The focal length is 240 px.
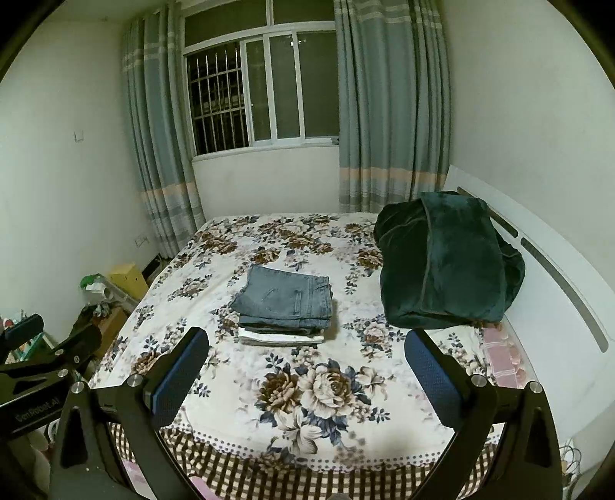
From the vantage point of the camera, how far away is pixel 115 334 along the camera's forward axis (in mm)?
1257

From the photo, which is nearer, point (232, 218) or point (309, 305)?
point (309, 305)

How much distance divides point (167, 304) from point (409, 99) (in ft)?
6.710

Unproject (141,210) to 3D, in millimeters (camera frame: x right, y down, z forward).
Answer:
(-1636, -504, 1880)

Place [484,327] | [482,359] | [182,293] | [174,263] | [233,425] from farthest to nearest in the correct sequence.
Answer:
[174,263]
[182,293]
[484,327]
[482,359]
[233,425]

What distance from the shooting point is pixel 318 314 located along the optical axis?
0.737 meters

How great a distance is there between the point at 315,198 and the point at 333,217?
1.019 ft

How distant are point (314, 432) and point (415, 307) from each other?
0.569 meters

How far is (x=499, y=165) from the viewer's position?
949 millimetres

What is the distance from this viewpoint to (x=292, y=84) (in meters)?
1.518

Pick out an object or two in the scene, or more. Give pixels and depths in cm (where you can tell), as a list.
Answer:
- white headboard [557, 277]
- jeans [286, 298]: 79.5 cm
- dark green plush blanket [446, 265]: 81.2 cm

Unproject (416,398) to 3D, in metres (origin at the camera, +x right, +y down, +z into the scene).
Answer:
(0.359, 0.448, 0.616)

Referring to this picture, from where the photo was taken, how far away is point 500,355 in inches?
26.77

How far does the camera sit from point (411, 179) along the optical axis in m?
1.672

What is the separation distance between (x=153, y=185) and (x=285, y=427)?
2144 millimetres

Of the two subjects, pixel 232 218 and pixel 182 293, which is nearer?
pixel 182 293

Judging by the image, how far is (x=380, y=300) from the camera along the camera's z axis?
1.009 m

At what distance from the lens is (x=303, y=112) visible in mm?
1642
